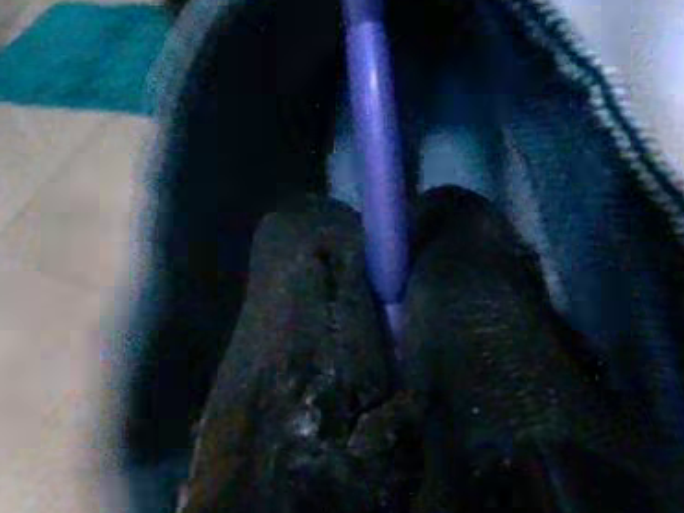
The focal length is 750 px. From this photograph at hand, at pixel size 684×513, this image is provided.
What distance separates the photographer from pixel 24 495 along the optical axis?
0.872 m

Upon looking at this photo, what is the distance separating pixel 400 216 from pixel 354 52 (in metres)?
0.019

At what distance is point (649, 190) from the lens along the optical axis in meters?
0.079

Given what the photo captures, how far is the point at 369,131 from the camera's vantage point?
8.0cm

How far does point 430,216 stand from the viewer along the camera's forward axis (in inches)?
3.19

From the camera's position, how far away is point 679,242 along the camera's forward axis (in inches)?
3.07

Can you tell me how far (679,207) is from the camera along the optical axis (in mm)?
77

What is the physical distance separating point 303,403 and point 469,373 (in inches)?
0.54

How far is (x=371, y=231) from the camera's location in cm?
7.8

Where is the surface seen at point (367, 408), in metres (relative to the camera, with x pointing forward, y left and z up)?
(0.063, -0.002, -0.012)

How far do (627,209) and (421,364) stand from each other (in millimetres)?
33

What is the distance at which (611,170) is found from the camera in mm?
83

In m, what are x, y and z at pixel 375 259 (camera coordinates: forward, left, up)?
(0.078, -0.003, 0.000)

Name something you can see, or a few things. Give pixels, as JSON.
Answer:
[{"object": "thin purple plastic hanger", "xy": [360, 37]}]
